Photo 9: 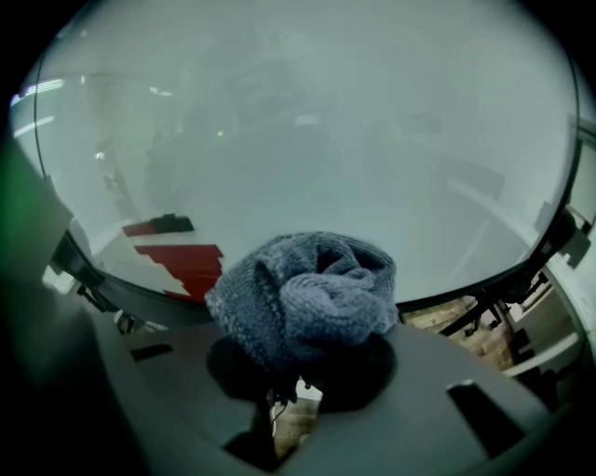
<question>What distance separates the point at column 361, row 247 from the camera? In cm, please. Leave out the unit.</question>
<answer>9.3</answer>
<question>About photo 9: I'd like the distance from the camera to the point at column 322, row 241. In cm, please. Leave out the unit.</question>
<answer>9.7</answer>
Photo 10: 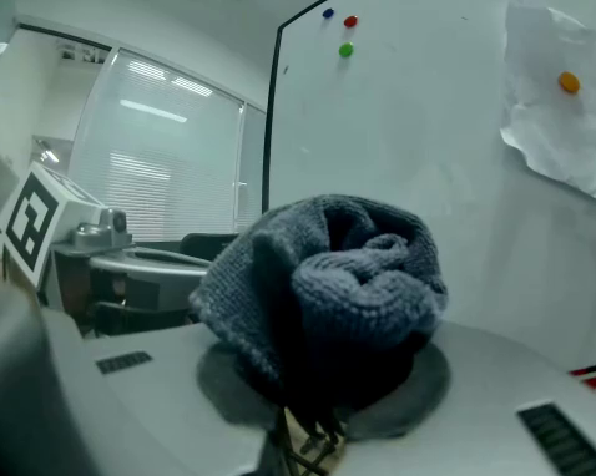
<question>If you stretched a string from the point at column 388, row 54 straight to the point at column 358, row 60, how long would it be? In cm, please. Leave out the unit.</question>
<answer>5.5</answer>
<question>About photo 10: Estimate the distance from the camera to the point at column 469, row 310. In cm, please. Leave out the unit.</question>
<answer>16.5</answer>
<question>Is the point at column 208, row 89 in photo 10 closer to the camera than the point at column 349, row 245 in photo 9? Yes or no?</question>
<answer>no</answer>
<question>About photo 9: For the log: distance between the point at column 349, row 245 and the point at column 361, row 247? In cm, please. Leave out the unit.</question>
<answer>0.9</answer>
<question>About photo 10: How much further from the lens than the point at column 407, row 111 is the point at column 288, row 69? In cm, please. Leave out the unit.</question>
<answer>14.1</answer>
